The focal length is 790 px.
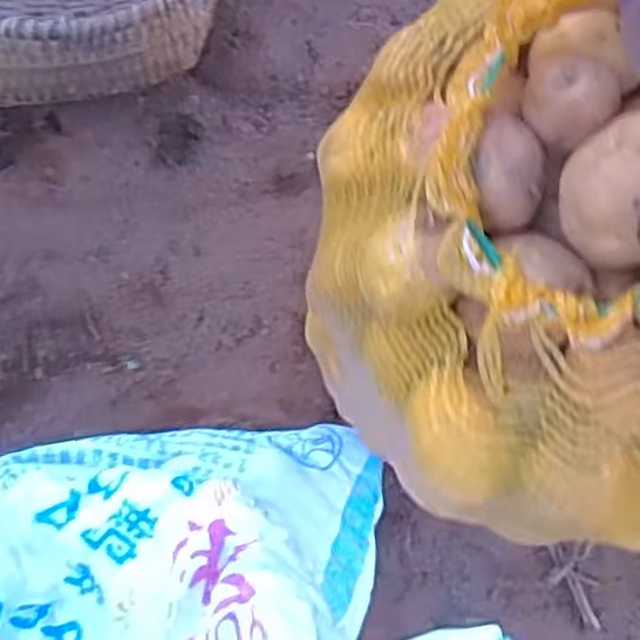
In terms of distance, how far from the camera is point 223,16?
1174 millimetres

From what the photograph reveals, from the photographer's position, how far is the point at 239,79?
3.783 ft

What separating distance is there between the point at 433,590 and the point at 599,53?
0.839 meters

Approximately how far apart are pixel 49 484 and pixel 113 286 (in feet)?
0.935

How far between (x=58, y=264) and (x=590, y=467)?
861mm

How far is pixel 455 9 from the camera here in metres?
0.359

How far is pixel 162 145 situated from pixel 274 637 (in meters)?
0.761

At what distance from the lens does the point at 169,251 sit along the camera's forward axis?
3.547ft

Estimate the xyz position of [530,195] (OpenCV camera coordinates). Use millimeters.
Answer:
(97, -57, 352)

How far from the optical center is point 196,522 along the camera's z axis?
77.6 cm

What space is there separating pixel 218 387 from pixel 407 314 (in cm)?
70.4

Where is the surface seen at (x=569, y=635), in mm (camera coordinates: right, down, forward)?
(325, 399, 1065)

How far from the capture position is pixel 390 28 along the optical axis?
3.782 ft

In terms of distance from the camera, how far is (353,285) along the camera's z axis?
1.282 feet

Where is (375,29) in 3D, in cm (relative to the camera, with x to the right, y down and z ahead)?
(8.3, -43.8, 114.8)

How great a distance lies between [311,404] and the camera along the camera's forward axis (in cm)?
107.3

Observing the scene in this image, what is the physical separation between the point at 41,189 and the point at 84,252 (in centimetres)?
10.7

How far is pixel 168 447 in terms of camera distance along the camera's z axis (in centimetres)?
94.3
